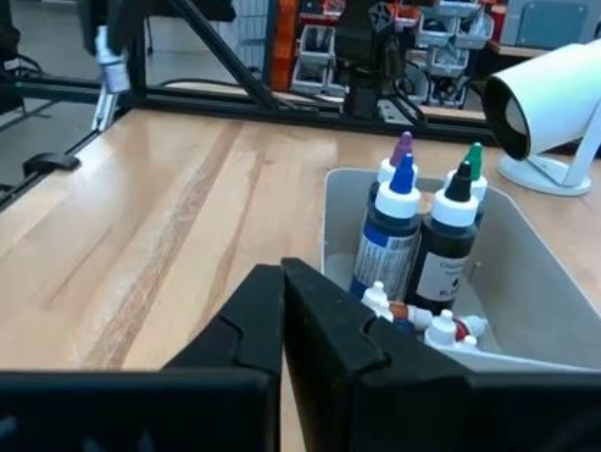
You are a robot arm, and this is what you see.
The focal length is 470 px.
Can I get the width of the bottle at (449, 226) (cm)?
3.3 cm.
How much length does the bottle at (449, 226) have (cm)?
10.7 cm.
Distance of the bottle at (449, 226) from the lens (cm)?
30.9 cm.
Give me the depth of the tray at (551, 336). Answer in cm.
26.8 cm.
